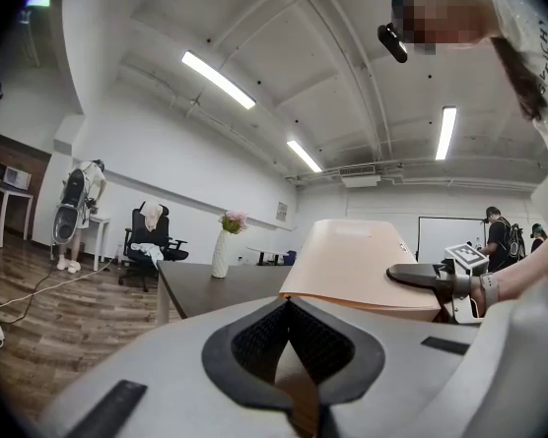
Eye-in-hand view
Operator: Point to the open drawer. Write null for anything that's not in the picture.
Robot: null
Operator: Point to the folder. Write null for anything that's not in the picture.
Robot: (361, 259)
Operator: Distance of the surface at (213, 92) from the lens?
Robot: About 2.23 meters.
